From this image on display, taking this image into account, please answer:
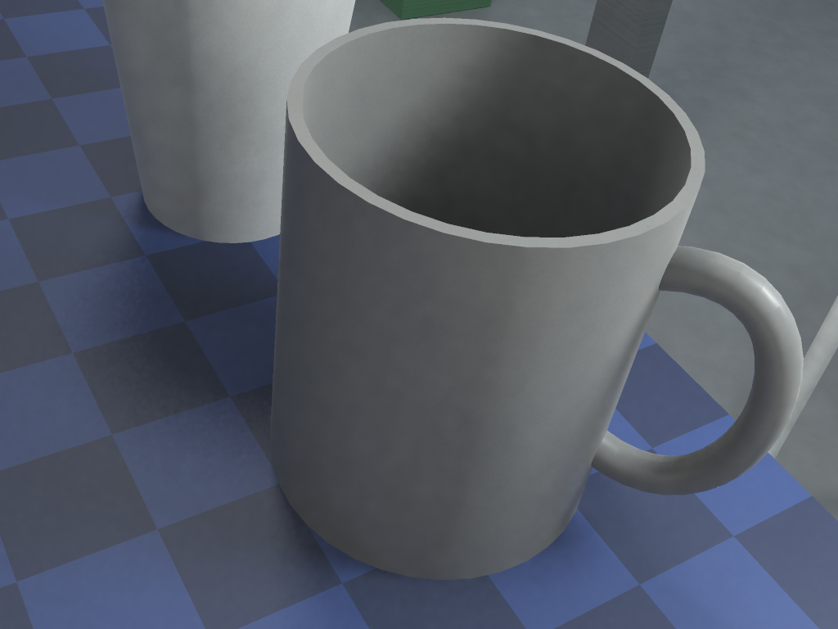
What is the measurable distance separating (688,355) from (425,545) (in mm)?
1509

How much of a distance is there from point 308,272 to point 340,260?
0.013m

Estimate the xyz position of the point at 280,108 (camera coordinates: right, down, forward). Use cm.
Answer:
(-4.2, -6.2, 30.6)

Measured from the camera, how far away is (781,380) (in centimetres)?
21.7

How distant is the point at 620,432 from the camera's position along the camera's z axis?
0.301 meters

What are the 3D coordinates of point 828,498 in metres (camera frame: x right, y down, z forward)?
(0.604, 0.271, 1.492)

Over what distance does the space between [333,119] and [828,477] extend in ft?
4.786

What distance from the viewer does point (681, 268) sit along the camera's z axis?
0.699 feet

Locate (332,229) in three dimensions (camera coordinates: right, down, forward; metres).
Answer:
(-0.017, -0.017, 0.199)

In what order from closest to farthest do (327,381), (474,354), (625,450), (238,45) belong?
(474,354), (327,381), (625,450), (238,45)

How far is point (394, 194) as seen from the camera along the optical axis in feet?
0.908

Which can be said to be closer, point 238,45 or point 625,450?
point 625,450

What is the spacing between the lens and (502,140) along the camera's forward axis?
0.268 metres

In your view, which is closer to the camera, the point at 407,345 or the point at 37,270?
the point at 407,345

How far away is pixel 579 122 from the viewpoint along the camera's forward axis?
10.05 inches

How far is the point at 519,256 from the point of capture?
18.5cm

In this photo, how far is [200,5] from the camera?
274mm

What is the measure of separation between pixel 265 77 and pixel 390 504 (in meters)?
0.133

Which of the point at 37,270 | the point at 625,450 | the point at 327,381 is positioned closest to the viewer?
the point at 327,381

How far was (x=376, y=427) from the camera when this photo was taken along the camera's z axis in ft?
0.730

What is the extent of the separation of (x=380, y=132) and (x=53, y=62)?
0.214m

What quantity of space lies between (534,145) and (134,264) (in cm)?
14.0
